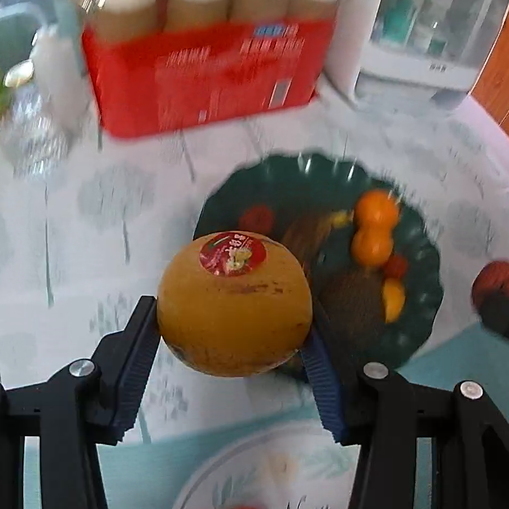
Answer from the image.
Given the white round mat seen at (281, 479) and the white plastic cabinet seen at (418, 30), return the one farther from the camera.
white plastic cabinet
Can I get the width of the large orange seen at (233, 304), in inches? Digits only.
1.9
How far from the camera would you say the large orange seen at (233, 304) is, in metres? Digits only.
0.093
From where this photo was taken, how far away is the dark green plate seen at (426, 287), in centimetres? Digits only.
27.8
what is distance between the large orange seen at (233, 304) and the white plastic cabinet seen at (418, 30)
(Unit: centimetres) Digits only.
47.2
